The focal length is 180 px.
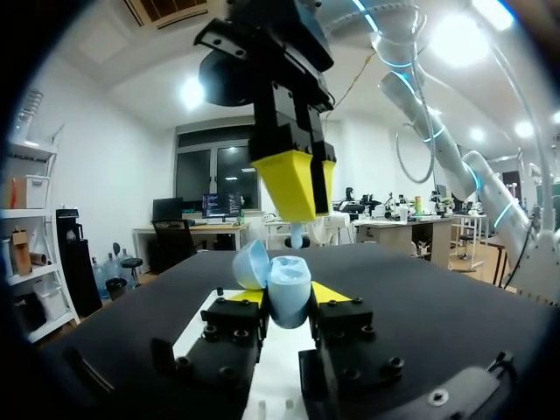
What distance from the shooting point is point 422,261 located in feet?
1.213

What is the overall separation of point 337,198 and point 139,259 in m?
2.724

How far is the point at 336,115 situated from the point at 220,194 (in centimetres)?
218.8

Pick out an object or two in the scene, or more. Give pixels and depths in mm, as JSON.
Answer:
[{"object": "small pale blue earbud", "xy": [297, 235], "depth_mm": 114}, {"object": "light blue earbud case", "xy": [287, 294], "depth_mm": 84}]

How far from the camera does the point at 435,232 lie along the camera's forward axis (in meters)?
1.317

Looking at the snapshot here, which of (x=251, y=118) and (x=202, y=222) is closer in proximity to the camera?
(x=202, y=222)

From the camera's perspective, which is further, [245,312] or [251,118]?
[251,118]

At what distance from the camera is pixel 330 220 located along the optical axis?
118.4 cm

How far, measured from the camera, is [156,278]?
0.324 metres

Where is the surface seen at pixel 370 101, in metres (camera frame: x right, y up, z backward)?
(1.229, 1.685, -2.172)

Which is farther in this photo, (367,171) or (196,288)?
(367,171)

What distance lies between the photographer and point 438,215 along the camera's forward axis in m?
1.333

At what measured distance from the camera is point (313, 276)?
37.4cm

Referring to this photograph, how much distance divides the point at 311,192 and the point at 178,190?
322.9 cm

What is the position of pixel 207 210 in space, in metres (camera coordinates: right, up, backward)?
(-1.066, 0.046, -2.283)

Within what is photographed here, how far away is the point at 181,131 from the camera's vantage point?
102.64 inches

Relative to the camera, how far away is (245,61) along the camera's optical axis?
75 millimetres

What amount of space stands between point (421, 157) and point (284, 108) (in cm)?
342.1
